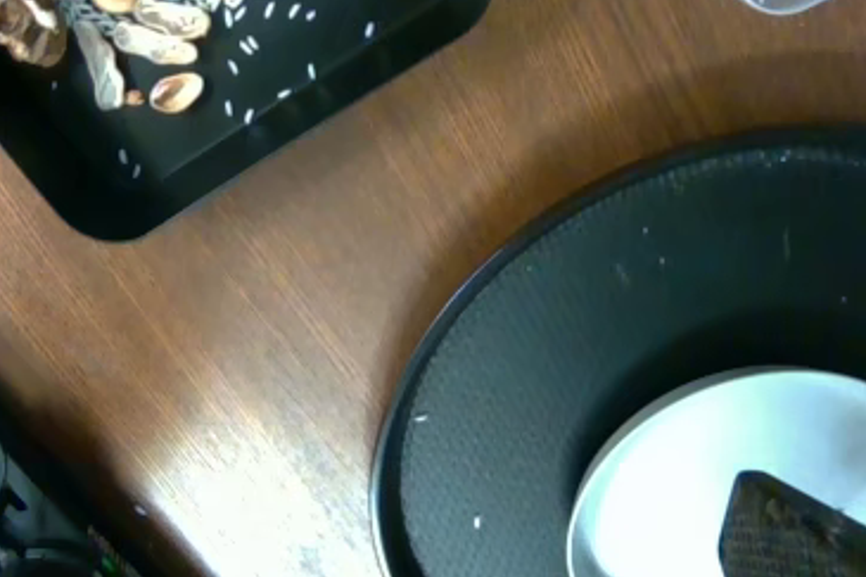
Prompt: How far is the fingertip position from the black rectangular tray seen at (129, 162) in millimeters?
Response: 261

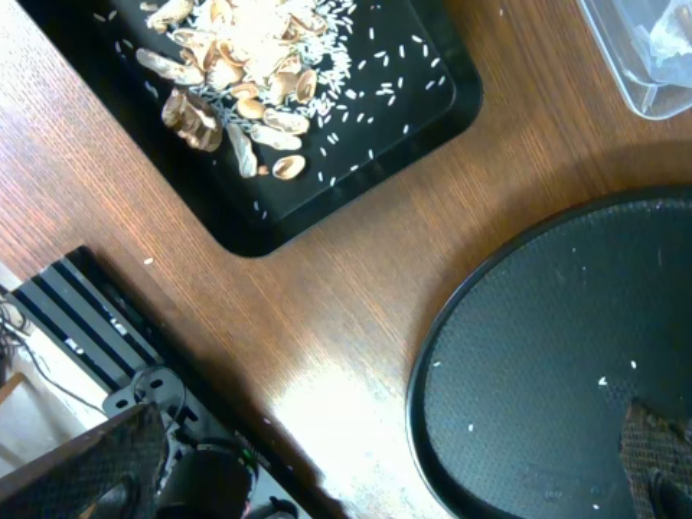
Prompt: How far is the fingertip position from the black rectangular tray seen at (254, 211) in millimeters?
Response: 262

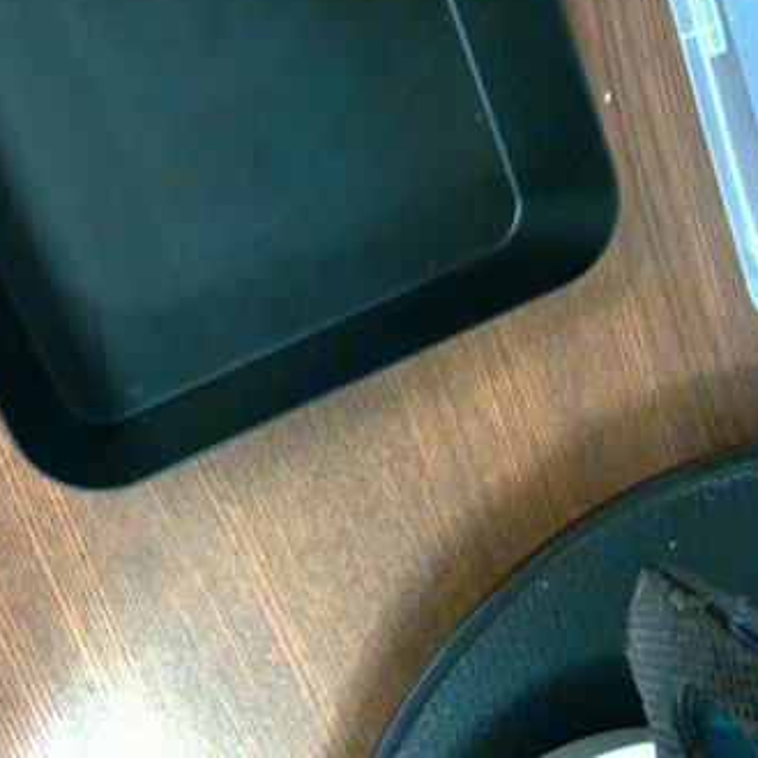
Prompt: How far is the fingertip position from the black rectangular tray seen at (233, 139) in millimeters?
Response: 174

